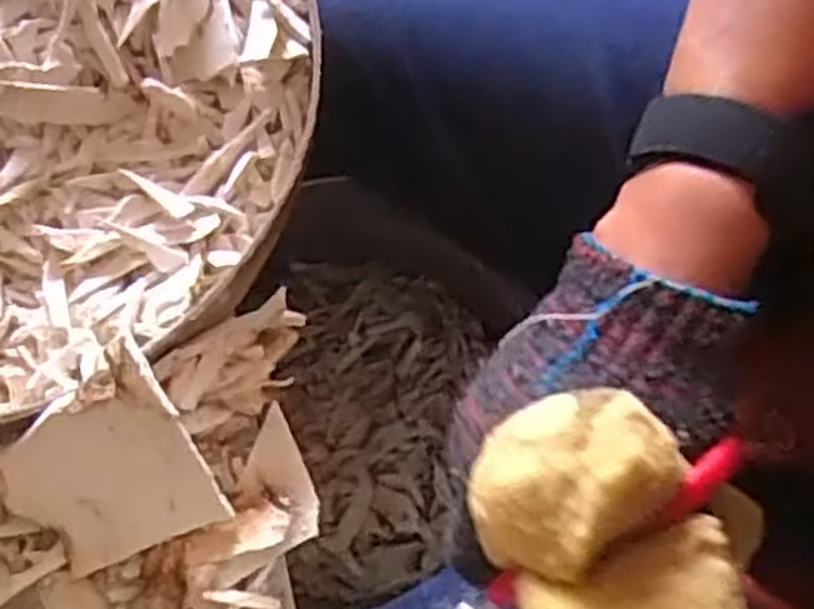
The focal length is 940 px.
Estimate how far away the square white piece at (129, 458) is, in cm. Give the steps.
Endpoints: (126, 342), (230, 519)
Real size ≈ 7.6 cm
Size in pixels = sqrt((230 - 126)^2 + (519 - 342)^2) = 205 px
Distance from the camera = focal length * real size / size in pixels = 940 * 7.6 / 205 = 34.8 cm
